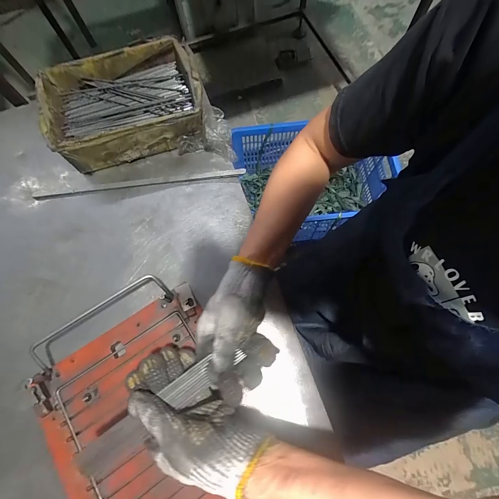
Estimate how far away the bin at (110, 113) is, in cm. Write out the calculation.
Endpoints: (39, 128), (202, 83)
Actual size: about 29.6 cm
Apparent size = sqrt((202 - 39)^2 + (128 - 83)^2) = 169 px
Focal length: about 270 px
Distance from the camera = focal length * actual size / apparent size = 270 * 29.6 / 169 = 47.3 cm
